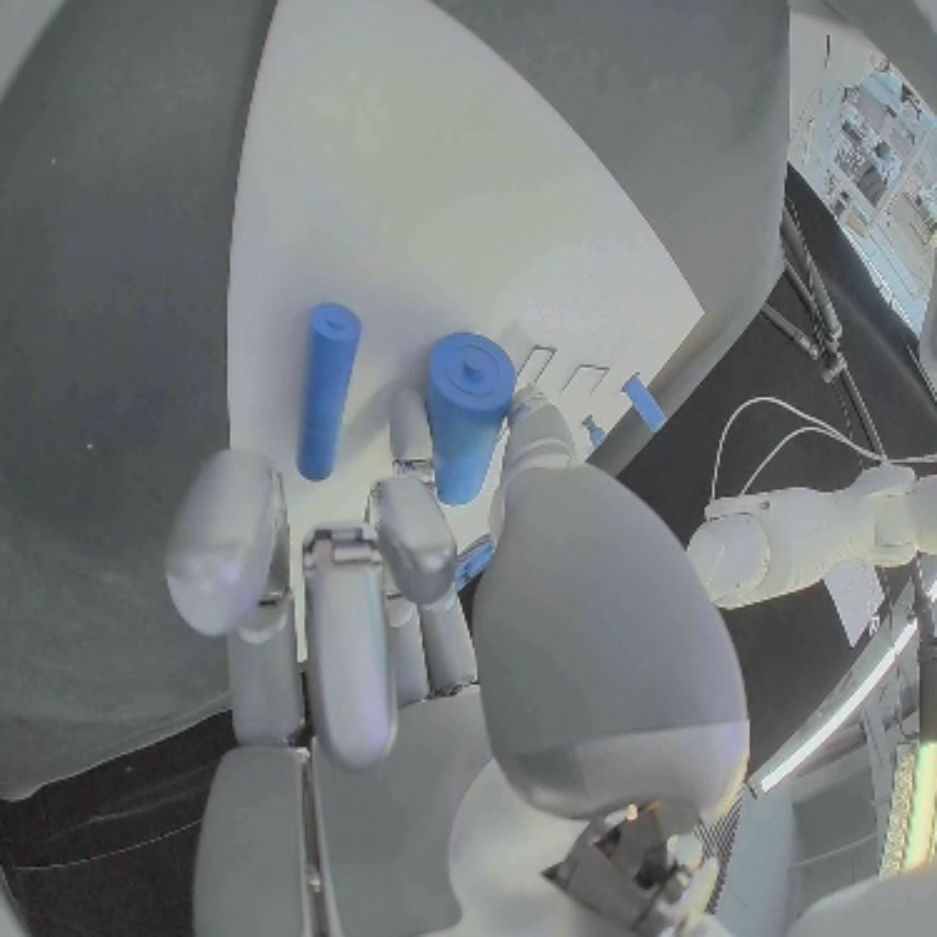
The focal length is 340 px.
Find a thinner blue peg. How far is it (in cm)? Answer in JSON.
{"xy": [326, 386], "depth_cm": 8.3}
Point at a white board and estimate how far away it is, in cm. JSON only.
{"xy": [475, 173], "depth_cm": 7.6}
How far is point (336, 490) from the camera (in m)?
0.145
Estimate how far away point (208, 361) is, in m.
0.071
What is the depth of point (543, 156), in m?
0.082
